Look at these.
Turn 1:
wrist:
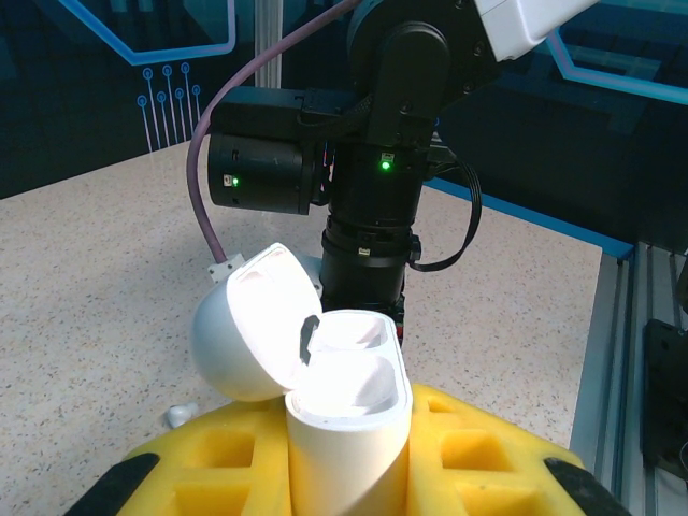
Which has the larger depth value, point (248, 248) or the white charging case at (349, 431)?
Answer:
Point (248, 248)
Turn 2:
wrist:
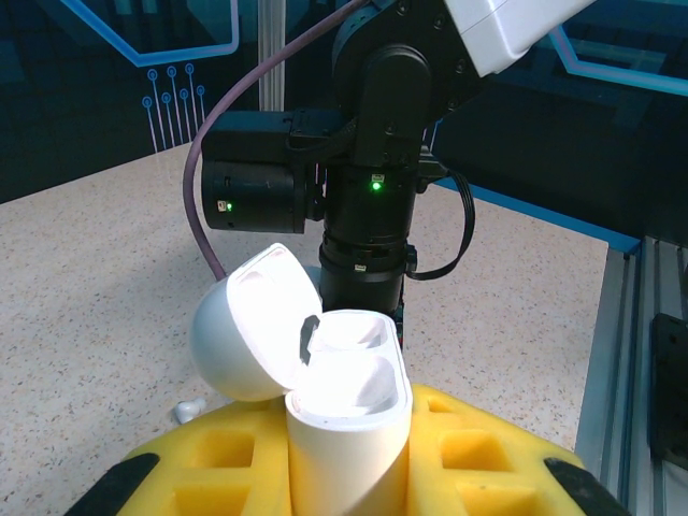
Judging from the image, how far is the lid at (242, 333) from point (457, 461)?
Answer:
4.0 cm
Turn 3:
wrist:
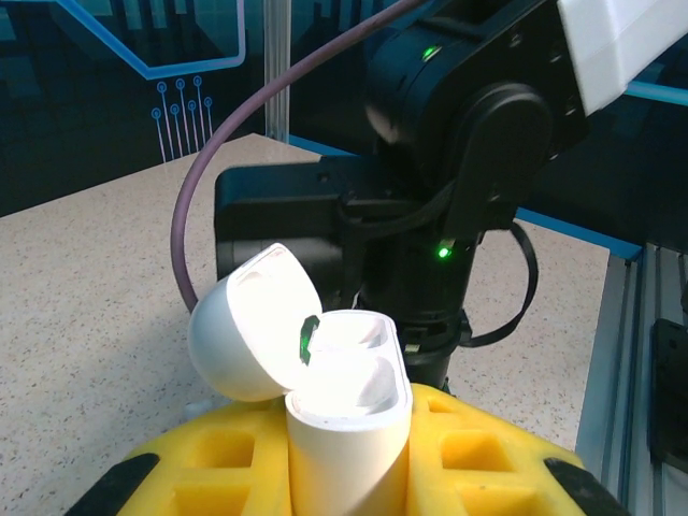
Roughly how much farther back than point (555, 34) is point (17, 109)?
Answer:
39.0 cm
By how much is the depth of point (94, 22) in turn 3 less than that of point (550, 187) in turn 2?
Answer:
11.2 cm
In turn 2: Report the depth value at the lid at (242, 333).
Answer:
6.1 cm
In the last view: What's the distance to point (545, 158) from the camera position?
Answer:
16.0 cm
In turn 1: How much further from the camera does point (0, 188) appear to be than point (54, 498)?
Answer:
27.4 cm
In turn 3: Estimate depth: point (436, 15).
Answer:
17.0 cm
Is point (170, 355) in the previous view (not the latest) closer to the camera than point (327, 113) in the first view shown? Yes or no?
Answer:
No
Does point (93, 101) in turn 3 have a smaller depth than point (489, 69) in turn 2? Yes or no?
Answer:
No
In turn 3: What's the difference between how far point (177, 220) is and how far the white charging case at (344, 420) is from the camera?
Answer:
14.5 cm
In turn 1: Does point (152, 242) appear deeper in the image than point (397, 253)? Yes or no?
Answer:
Yes
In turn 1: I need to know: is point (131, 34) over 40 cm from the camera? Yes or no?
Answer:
Yes
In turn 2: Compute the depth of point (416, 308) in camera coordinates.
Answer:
45.1 cm
